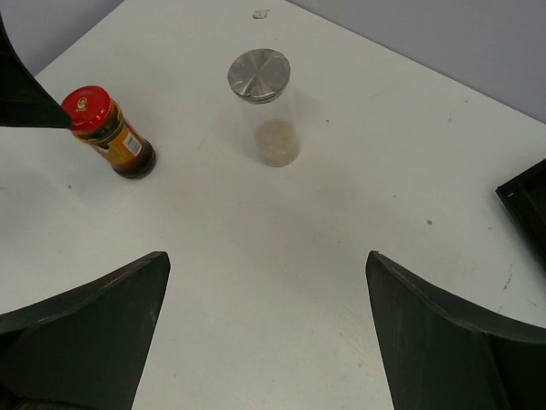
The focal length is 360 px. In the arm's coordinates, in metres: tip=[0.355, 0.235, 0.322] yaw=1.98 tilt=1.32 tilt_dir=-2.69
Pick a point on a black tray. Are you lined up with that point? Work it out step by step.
Black tray: pixel (537, 197)
Where the gripper would land if lowered vertically: (308, 340)
Error right in the image ≈ 0.291 m
Error up in the image ≈ 0.168 m
Image right, in the arm's axes = (cos(yaw), sin(yaw)) = (cos(1.98), sin(1.98)) = (-0.398, 0.917)
Image up, in the arm's axes = (-sin(yaw), cos(yaw)) = (-0.917, -0.398)
Move = error right × image right + error up × image up = 0.291 × (-0.398, 0.917) + 0.168 × (-0.917, -0.398) = (-0.270, 0.200) m
New position = tip + move = (0.355, 0.235) + (-0.270, 0.200) = (0.085, 0.435) m
Length of the move = √((-0.270)² + 0.200²) = 0.336 m
Lined up (within 0.02 m)? 0.336 ≥ 0.02, so no
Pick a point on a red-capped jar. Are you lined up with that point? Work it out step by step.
Red-capped jar: pixel (101, 126)
Where the gripper would land if lowered vertically: (308, 340)
Error right in the image ≈ -0.236 m
Error up in the image ≈ 0.230 m
Image right, in the arm's axes = (cos(yaw), sin(yaw)) = (cos(1.98), sin(1.98)) = (-0.398, 0.917)
Image up, in the arm's axes = (-sin(yaw), cos(yaw)) = (-0.917, -0.398)
Move = error right × image right + error up × image up = -0.236 × (-0.398, 0.917) + 0.230 × (-0.917, -0.398) = (-0.117, -0.308) m
New position = tip + move = (0.355, 0.235) + (-0.117, -0.308) = (0.238, -0.073) m
Length of the move = √((-0.117)² + (-0.308)²) = 0.329 m
Lined up (within 0.02 m)? 0.329 ≥ 0.02, so no
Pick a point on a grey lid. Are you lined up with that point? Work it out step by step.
Grey lid: pixel (258, 76)
Where the gripper would land if lowered vertically: (308, 340)
Error right in the image ≈ -0.040 m
Error up in the image ≈ 0.253 m
Image right, in the arm's axes = (cos(yaw), sin(yaw)) = (cos(1.98), sin(1.98)) = (-0.398, 0.917)
Image up, in the arm's axes = (-sin(yaw), cos(yaw)) = (-0.917, -0.398)
Move = error right × image right + error up × image up = -0.040 × (-0.398, 0.917) + 0.253 × (-0.917, -0.398) = (-0.216, -0.137) m
New position = tip + move = (0.355, 0.235) + (-0.216, -0.137) = (0.139, 0.098) m
Length of the move = √((-0.216)² + (-0.137)²) = 0.256 m
Lined up (within 0.02 m)? 0.256 ≥ 0.02, so no
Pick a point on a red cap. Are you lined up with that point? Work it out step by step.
Red cap: pixel (88, 104)
Where the gripper would land if lowered vertically: (308, 340)
Error right in the image ≈ -0.251 m
Error up in the image ≈ 0.255 m
Image right, in the arm's axes = (cos(yaw), sin(yaw)) = (cos(1.98), sin(1.98)) = (-0.398, 0.917)
Image up, in the arm's axes = (-sin(yaw), cos(yaw)) = (-0.917, -0.398)
Move = error right × image right + error up × image up = -0.251 × (-0.398, 0.917) + 0.255 × (-0.917, -0.398) = (-0.134, -0.332) m
New position = tip + move = (0.355, 0.235) + (-0.134, -0.332) = (0.221, -0.097) m
Length of the move = √((-0.134)² + (-0.332)²) = 0.358 m
Lined up (within 0.02 m)? 0.358 ≥ 0.02, so no
